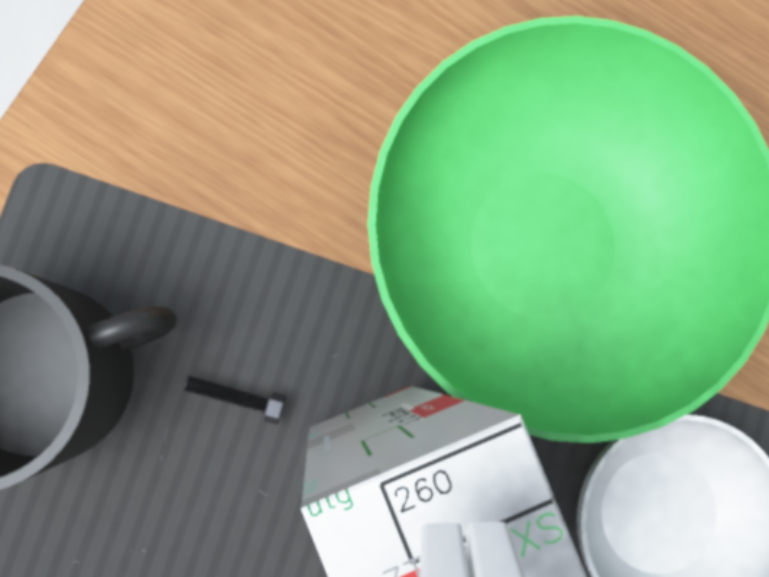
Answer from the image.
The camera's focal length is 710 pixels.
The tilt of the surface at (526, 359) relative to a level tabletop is 32°.
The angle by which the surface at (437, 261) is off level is 31°.
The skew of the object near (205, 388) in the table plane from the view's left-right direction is 16°.
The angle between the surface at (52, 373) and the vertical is 90°.
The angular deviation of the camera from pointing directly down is 8°.
